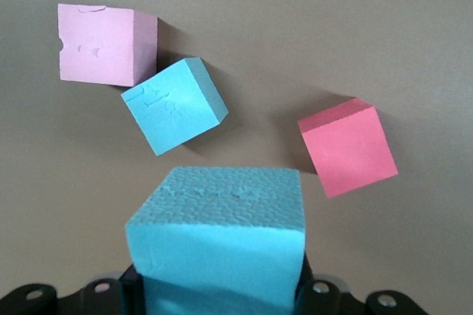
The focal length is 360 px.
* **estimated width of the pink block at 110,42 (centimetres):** 7.6
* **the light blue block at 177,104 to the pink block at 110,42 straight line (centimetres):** 7.1
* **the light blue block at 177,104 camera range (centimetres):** 28.7
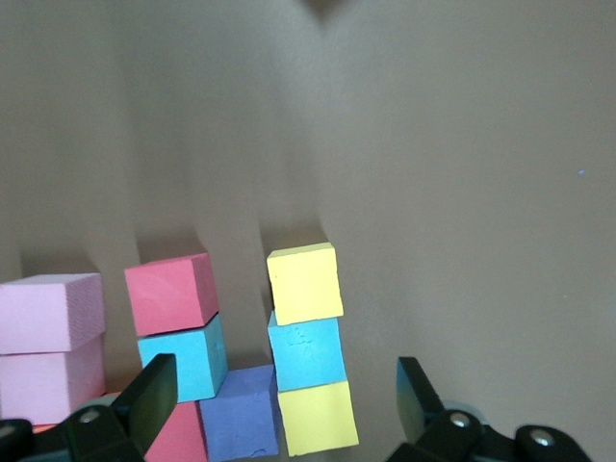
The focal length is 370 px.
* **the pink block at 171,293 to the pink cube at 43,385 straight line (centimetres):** 13.9
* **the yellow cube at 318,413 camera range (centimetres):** 32.3
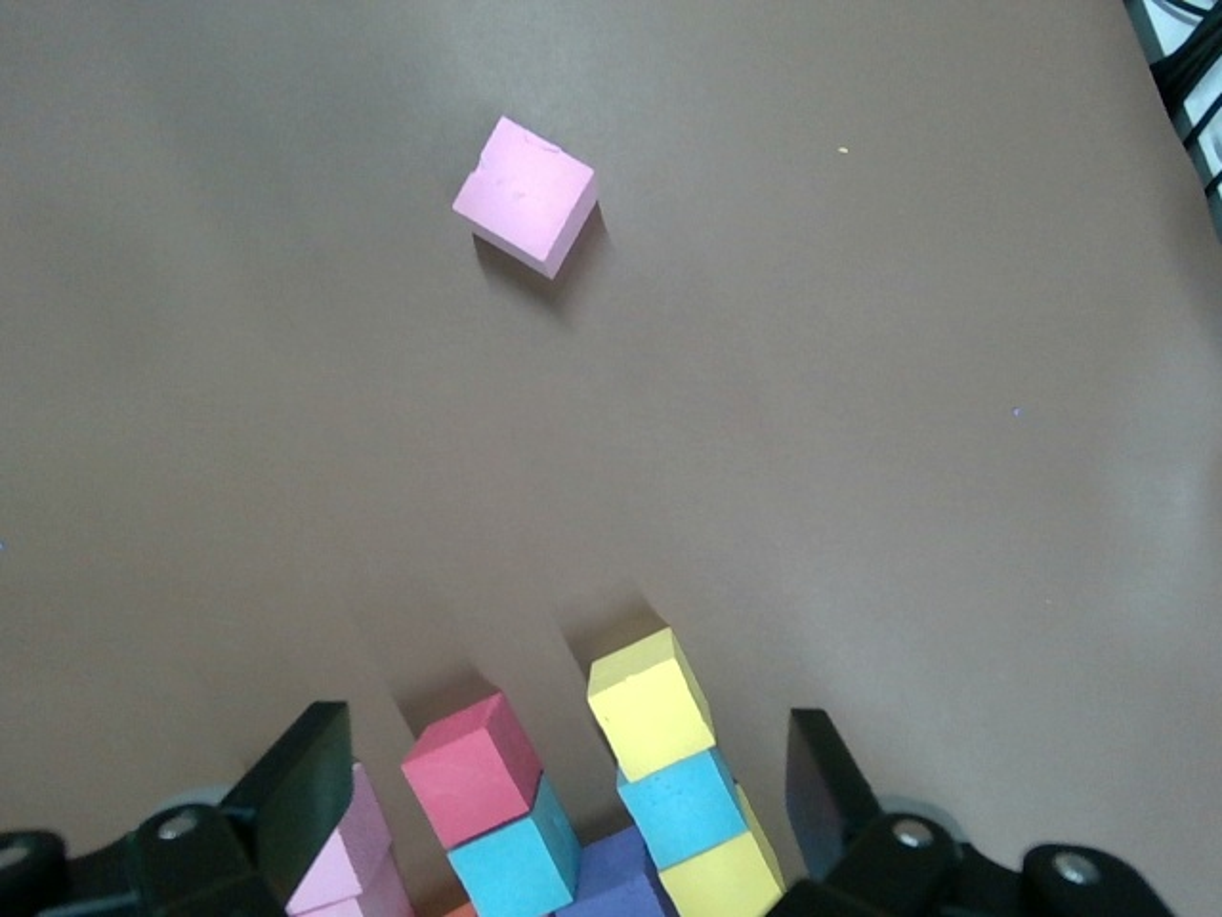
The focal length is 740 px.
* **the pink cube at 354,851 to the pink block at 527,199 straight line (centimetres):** 41.2
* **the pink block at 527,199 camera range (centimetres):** 42.3
